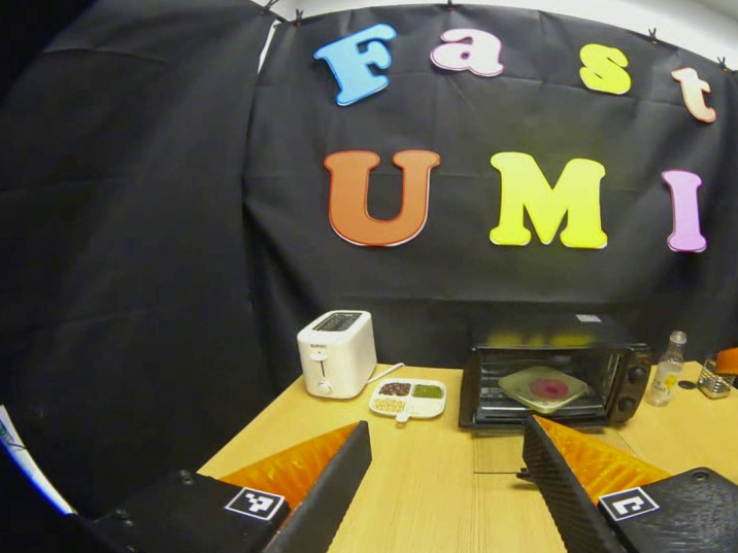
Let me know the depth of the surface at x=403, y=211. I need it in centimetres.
92.3cm or so.
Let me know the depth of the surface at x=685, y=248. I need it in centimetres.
66.9cm or so.
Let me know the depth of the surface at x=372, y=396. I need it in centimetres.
67.3cm or so.
